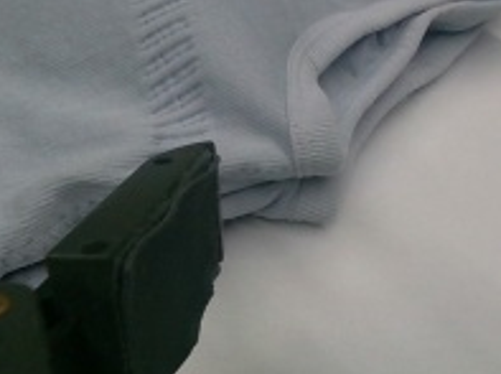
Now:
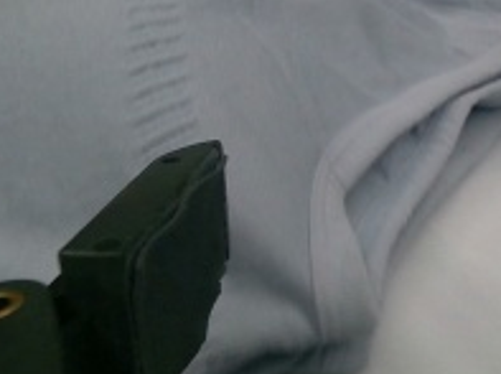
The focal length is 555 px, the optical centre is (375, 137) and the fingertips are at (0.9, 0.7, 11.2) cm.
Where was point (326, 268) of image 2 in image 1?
[300, 110]
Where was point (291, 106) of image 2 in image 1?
out of view
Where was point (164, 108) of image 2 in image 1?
out of view
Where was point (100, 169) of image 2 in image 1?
[105, 27]
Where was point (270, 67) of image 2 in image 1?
out of view
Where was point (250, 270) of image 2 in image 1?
[235, 111]
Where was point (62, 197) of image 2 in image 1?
[71, 50]
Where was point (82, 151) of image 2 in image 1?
[89, 12]
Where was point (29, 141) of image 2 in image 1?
[42, 3]
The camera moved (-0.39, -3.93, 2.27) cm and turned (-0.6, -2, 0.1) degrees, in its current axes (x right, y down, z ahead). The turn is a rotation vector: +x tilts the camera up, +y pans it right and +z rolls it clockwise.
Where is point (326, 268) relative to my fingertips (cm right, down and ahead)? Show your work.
Same point in image 1: (300, 110)
Lens distortion: small
Without the rotation = (300, 110) rotated by (0.6, 2, -0.1) degrees = (320, 104)
Parallax in y = 104 - 268 = -164 px
Pixels from centre = 104 - 137 = -33 px
Depth = (focal length * move down - pixels from centre * move ahead) / parallax = (555 * (-3.93) - (-33) * 2.27) / (-164) = (-2181.15 - (-74.91)) / (-164) = -2106.24 / (-164) = 12.8 cm
Right of the camera = (x - centre x) * depth / focal length = (326 - 375) * 12.8 / 555 = -1.1 cm
Down from the camera = (y - centre y) * depth / focal length = (268 - 137) * 12.8 / 555 = 3.0 cm
Offset = (right, down, depth) - fingertips = (-1.1, 3.0, 12.8) - (0.9, 0.7, 11.2) = (-2.0, 2.3, 1.6) cm
Would the fingertips close on that exact spot? no
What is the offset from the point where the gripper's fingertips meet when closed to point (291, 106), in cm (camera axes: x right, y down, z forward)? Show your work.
Same point in image 1: out of view, so can't triangulate
Depth by eye: about 15.9 cm
Right of the camera = (x - centre x) * depth / focal length = (291 - 375) * 15.9 / 555 = -2.4 cm
Down from the camera = (y - centre y) * depth / focal length = (106 - 137) * 15.9 / 555 = -0.9 cm
Offset = (right, down, depth) - fingertips = (-2.4, -0.9, 15.9) - (0.9, 0.7, 11.2) = (-3.3, -1.6, 4.7) cm
Would the fingertips close on that exact spot? no
